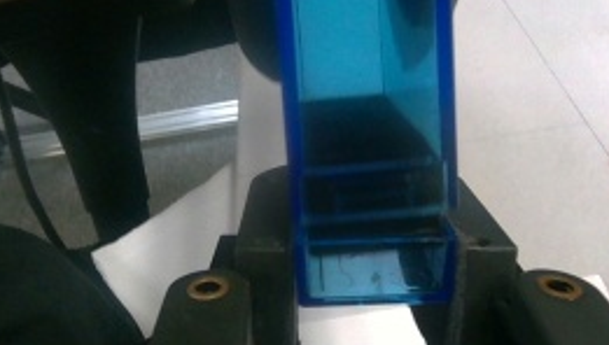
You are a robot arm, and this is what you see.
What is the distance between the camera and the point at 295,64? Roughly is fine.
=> 8 cm
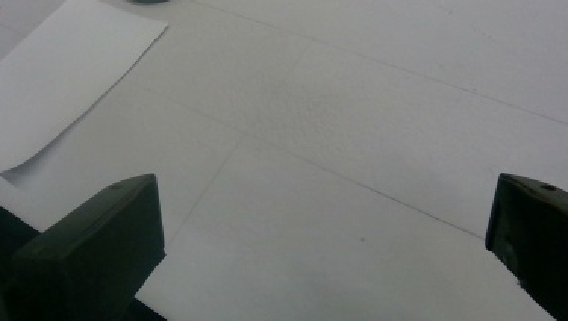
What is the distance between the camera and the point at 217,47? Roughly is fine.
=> 25 cm
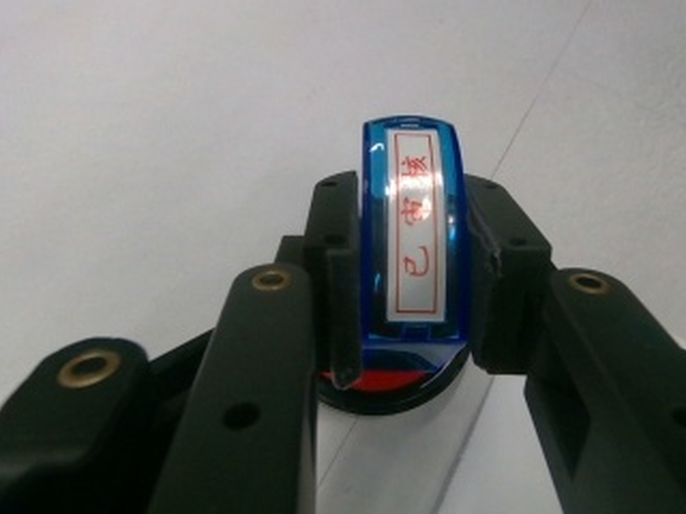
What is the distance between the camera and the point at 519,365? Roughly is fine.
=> 9 cm
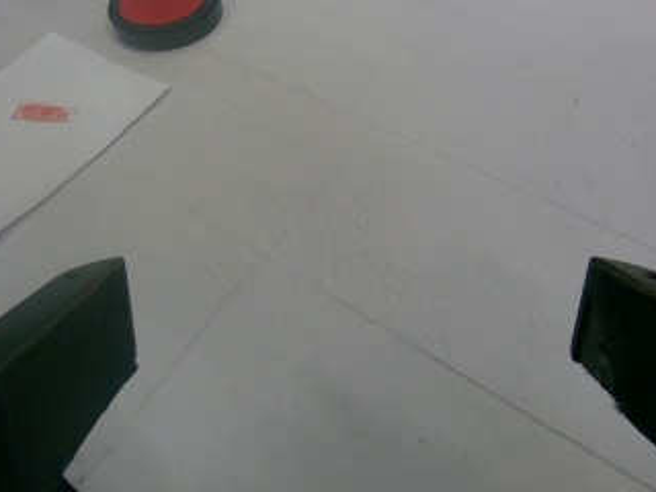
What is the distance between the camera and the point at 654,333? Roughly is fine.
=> 7 cm
